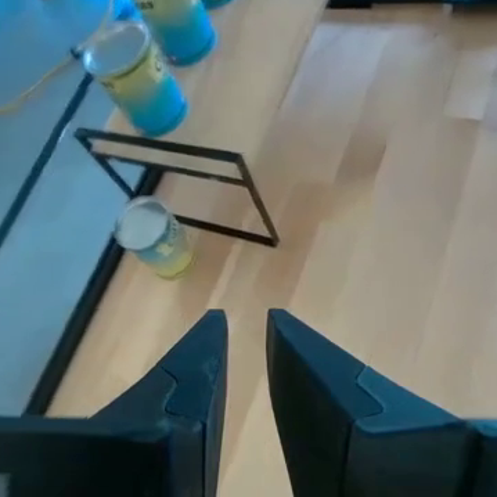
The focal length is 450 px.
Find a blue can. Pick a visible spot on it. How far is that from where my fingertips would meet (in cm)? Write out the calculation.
Where the fingertips would meet: at (243, 330), depth ≈ 11.0 cm
Blue can: at (122, 60), depth ≈ 41.4 cm
Ahead = object depth - fingertip depth = 41.4 - 11.0 = 30.4 cm
Right of the fingertips ≈ -8.3 cm
Down from the fingertips ≈ -19.7 cm
Total distance = sqrt(ahead^2 + right^2 + down^2) = sqrt(30.4^2 + (-8.3)^2 + (-19.7)^2) = 37.2 cm
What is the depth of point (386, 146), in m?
0.56
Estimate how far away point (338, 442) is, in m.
0.06
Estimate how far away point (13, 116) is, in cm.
222.5
